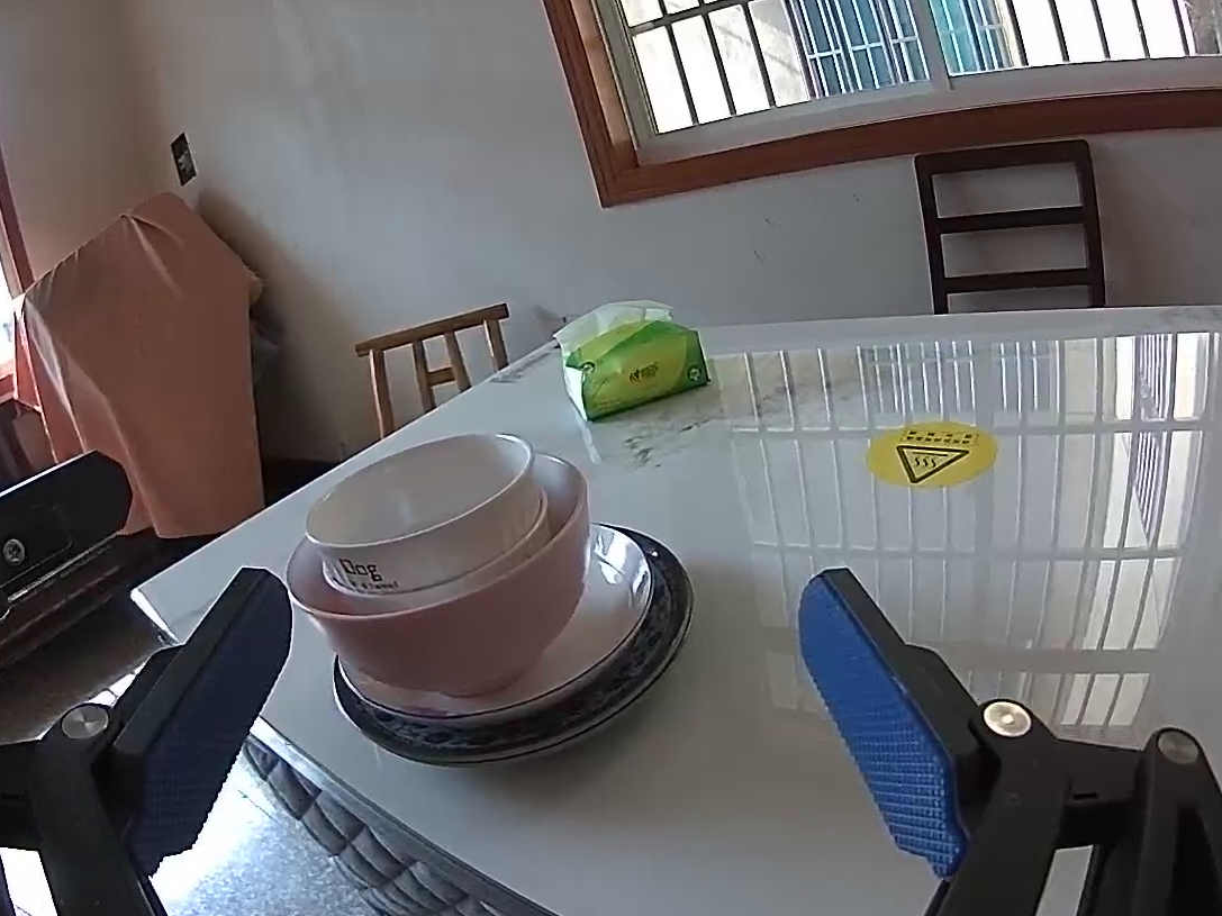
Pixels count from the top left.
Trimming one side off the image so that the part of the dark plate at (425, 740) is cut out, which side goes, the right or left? Left.
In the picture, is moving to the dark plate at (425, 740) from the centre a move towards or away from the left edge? Towards.
